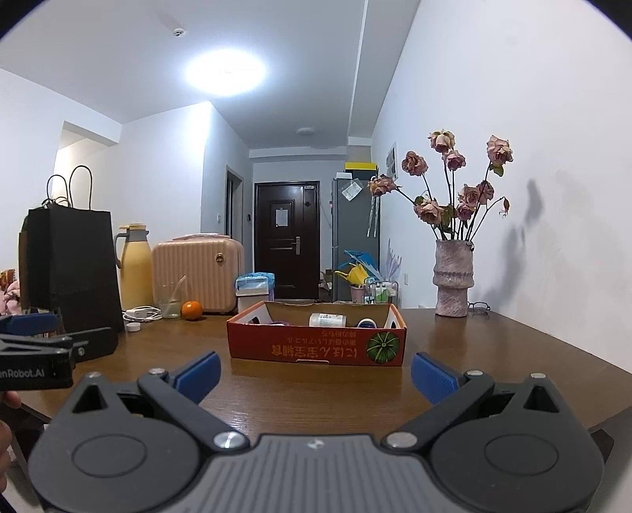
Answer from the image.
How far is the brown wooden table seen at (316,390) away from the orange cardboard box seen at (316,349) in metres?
0.102 metres
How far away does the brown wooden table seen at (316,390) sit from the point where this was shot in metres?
0.417 metres
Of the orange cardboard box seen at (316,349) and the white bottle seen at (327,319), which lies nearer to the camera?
The orange cardboard box
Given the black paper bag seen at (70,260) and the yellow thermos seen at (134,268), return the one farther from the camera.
The yellow thermos
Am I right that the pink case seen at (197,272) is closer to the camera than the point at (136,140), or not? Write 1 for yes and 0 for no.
1
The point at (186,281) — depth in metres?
0.865 metres
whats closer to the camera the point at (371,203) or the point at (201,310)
The point at (201,310)
